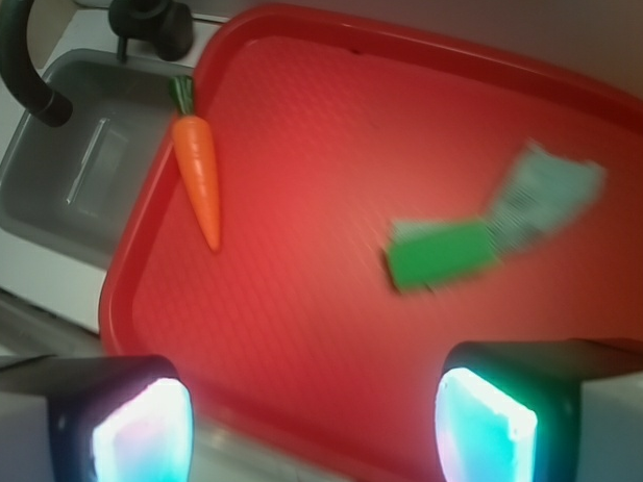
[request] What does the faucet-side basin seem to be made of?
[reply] Gray plastic
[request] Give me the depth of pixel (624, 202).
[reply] 25.1cm.
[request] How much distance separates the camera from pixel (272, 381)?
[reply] 23.7cm.
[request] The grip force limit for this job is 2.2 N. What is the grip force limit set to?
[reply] 2.2 N
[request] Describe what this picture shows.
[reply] A gripper with two glowing fingertips is above a red tray holding a carrot and a blurry green and whitish object, with a gray sink and a dark faucet beside it.
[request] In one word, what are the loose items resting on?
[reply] Tray
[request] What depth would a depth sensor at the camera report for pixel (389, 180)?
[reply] 26.1cm.
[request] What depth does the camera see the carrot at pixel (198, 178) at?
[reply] 25.2cm.
